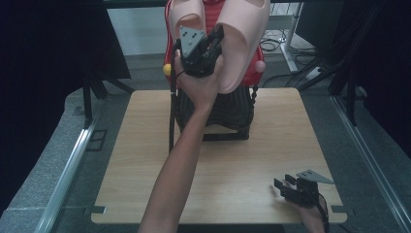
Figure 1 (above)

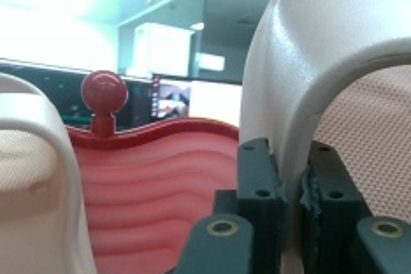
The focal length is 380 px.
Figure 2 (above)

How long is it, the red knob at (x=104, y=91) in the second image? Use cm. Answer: About 4.8 centimeters
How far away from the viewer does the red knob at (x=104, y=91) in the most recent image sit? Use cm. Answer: About 27.2 centimeters
